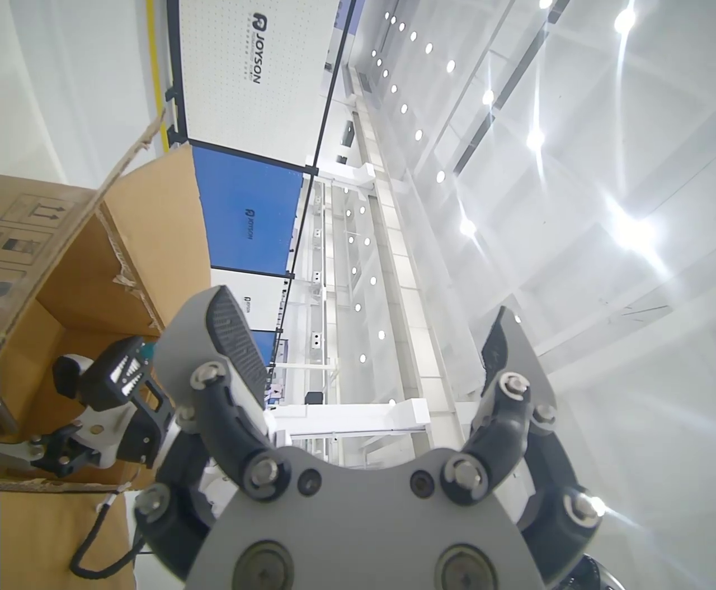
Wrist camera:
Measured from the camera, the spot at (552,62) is three hundred eighty-seven centimetres away.
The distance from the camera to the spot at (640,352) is three hundred ten centimetres.
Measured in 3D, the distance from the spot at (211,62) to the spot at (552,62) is five hundred two centimetres.
